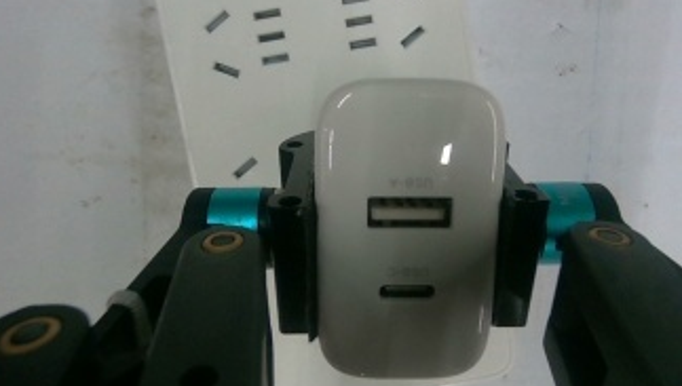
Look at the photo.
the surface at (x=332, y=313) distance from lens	0.09 m
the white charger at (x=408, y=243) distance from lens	0.09 m
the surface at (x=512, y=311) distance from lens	0.09 m
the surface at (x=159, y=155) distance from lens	0.16 m
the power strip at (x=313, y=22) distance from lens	0.13 m
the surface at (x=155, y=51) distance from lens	0.16 m
